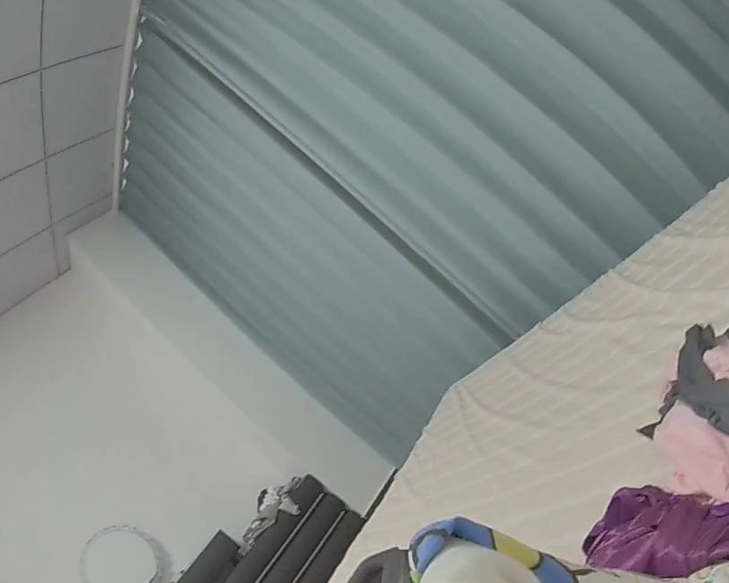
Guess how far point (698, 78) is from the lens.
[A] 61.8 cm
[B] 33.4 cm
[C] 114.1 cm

C

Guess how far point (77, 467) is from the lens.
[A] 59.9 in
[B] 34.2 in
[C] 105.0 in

C

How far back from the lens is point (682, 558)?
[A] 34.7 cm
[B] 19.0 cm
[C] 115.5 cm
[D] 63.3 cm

A

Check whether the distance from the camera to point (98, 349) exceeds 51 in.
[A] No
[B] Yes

B

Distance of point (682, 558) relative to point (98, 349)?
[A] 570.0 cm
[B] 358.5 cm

B

